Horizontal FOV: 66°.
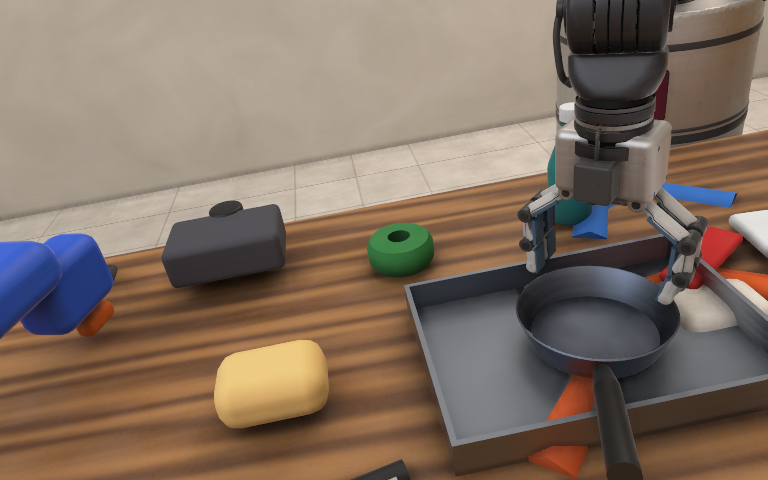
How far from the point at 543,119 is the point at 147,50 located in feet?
6.509

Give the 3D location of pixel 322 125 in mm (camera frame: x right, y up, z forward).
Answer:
(-311, 578, 2991)

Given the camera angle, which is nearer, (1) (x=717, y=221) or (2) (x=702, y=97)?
(1) (x=717, y=221)

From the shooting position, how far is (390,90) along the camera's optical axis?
2.951 metres

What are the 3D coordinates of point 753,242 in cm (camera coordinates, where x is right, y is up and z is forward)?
(40.3, -0.3, 64.5)

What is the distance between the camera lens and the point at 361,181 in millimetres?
2790

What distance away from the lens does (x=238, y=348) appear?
64.1 centimetres

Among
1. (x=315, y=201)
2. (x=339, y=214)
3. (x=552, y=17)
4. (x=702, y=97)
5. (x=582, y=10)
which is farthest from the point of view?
(x=552, y=17)

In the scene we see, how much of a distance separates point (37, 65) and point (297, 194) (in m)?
1.298

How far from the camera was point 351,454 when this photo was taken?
19.62 inches

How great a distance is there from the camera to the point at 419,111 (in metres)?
3.025

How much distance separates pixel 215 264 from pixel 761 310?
1.850ft

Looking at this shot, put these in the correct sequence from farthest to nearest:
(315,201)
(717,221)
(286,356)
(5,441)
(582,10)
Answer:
(315,201) → (717,221) → (5,441) → (286,356) → (582,10)

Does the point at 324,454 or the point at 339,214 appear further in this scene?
the point at 339,214

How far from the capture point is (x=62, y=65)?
268.8 cm

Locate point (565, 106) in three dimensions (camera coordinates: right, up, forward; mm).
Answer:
(216, 159, 704)

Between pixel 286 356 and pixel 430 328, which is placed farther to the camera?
pixel 430 328

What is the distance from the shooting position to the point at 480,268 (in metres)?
0.705

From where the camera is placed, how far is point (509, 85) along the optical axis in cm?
302.3

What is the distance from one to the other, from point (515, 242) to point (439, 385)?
0.959 ft

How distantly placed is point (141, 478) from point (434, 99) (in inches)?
106.30

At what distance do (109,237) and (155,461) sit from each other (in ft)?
7.825

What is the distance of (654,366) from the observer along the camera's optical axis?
527mm
